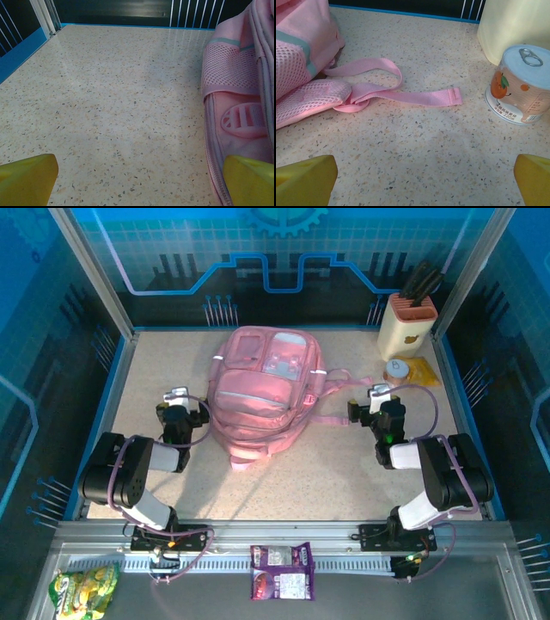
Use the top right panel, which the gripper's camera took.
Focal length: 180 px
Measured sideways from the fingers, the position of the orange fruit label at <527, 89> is 4 inches right.
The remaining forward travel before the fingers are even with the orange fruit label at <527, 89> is 4 inches.
